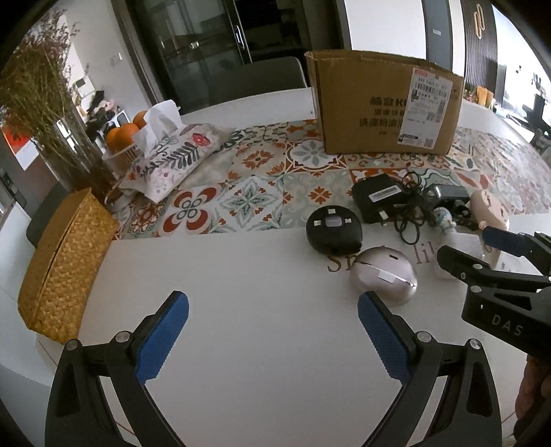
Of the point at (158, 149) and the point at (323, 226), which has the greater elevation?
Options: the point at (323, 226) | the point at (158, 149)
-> the point at (158, 149)
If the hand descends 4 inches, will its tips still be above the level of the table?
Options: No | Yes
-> No
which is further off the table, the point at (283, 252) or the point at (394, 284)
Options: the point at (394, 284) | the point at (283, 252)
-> the point at (394, 284)
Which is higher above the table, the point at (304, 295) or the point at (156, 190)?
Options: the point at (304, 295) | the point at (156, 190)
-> the point at (156, 190)
